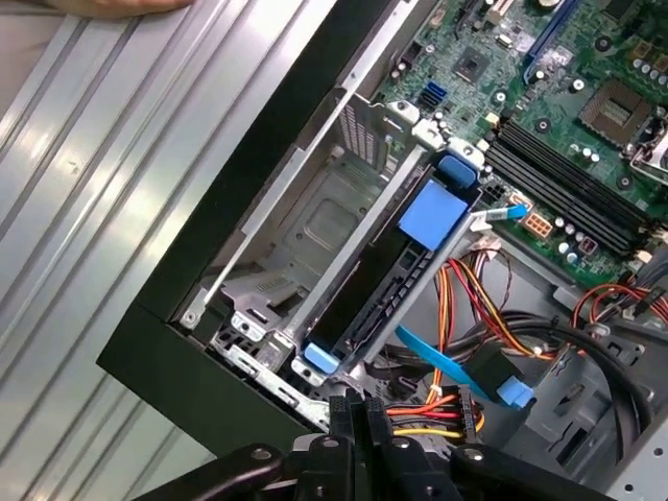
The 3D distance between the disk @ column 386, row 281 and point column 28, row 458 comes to 0.40 m.
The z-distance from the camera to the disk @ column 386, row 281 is 0.19 m.
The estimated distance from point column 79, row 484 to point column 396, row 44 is 0.46 m.
